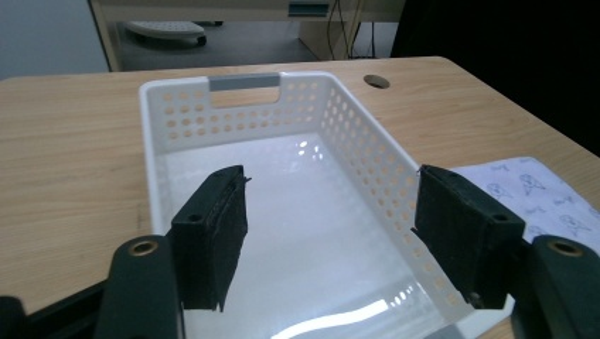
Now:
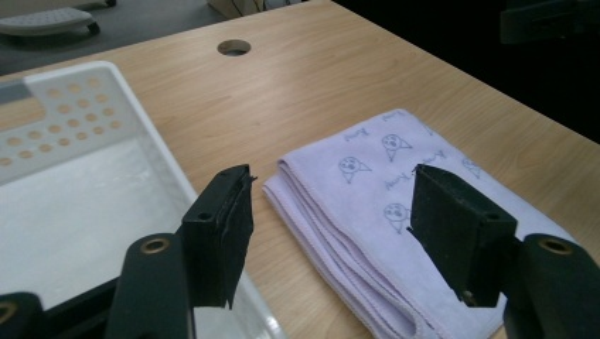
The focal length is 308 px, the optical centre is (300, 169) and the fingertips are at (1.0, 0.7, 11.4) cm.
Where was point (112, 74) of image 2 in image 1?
[335, 82]
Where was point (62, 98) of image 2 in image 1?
[294, 91]
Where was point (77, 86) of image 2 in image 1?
[305, 85]
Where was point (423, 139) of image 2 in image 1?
[555, 184]
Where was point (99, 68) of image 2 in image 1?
[325, 76]
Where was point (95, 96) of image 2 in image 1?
[310, 95]
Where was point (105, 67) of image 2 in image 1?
[329, 76]
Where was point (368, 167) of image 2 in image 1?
[510, 194]
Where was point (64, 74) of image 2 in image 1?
[304, 75]
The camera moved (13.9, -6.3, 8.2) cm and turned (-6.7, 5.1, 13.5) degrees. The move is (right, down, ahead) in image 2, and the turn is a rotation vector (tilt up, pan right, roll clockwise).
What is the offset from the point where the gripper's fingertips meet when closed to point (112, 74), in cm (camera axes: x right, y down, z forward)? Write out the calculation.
Same point in image 1: (335, 82)
Lens distortion: small
Corrected for the turn = (335, 82) rotated by (6.7, -5.1, -13.5) degrees = (282, 39)
Shift in x = 282 − 112 = 170 px
Pixels from centre = 282 − 300 = -18 px
Depth = (focal length × move right − pixels from centre × move ahead) ÷ shift = (308 × 13.9 − (-18) × 8.2) ÷ 170 = (4281.2 − (-147.6)) ÷ 170 = 4428.8 ÷ 170 = 26.1 cm
Right of the camera ≈ -16.1 cm
Down from the camera ≈ -8.2 cm
Offset = (right, down, depth) − fingertips = (-16.1, -8.2, 26.1) − (1.0, 0.7, 11.4) = (-17.1, -8.9, 14.7) cm
Would the fingertips close on that exact spot? no
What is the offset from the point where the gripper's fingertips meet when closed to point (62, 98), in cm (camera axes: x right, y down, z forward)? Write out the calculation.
Same point in image 1: (294, 91)
Lens distortion: small
Corrected for the turn = (294, 91) rotated by (6.7, -5.1, -13.5) degrees = (243, 58)
Shift in x = 243 − 62 = 181 px
Pixels from centre = 243 − 300 = -57 px
Depth = (focal length × move right − pixels from centre × move ahead) ÷ shift = (308 × 13.9 − (-57) × 8.2) ÷ 181 = (4281.2 − (-467.4)) ÷ 181 = 4748.6 ÷ 181 = 26.2 cm
Right of the camera ≈ -20.4 cm
Down from the camera ≈ -6.2 cm
Offset = (right, down, depth) − fingertips = (-20.4, -6.2, 26.2) − (1.0, 0.7, 11.4) = (-21.4, -6.9, 14.8) cm
Would the fingertips close on that exact spot? no
